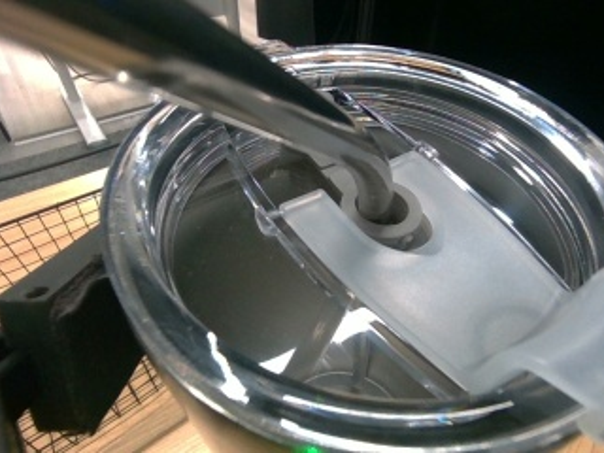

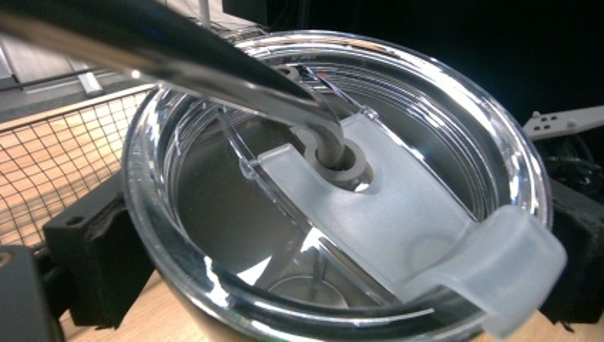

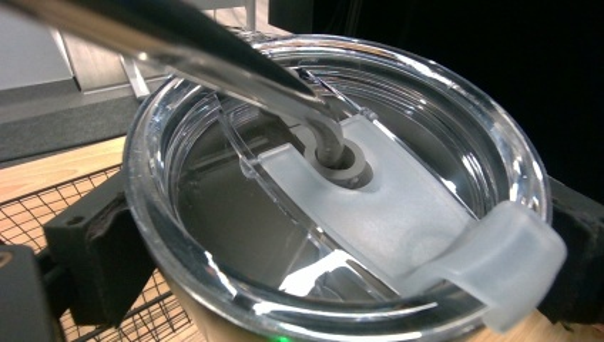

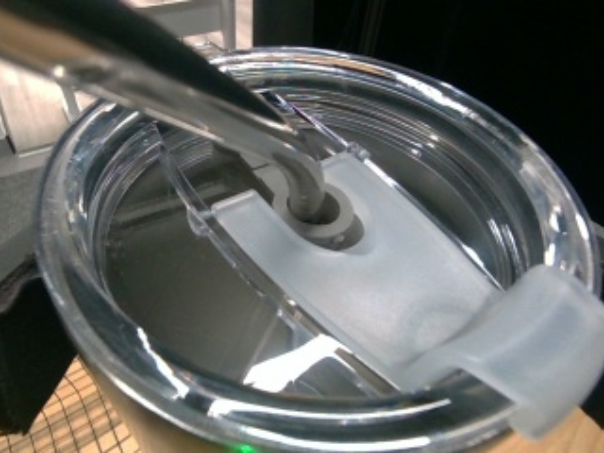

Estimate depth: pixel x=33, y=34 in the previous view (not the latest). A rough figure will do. Roughly 1.3m.
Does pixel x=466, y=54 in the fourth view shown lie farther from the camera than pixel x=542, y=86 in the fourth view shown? Yep.
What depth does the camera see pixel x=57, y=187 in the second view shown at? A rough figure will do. Roughly 0.3m.
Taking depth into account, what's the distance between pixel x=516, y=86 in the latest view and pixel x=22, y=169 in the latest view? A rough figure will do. Roughly 1.6m.
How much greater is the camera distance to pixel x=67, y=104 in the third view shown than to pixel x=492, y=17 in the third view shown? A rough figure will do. Roughly 0.4m.
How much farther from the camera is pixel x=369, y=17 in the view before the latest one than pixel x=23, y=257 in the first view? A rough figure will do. 1.1m.
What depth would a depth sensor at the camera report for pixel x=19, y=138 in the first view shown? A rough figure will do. Roughly 1.6m.
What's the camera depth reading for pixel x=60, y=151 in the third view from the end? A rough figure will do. Roughly 0.4m.
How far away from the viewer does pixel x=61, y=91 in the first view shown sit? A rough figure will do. Roughly 1.8m.
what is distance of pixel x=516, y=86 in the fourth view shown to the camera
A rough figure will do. Roughly 1.1m.
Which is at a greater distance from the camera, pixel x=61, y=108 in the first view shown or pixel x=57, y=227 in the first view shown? Pixel x=61, y=108 in the first view shown.
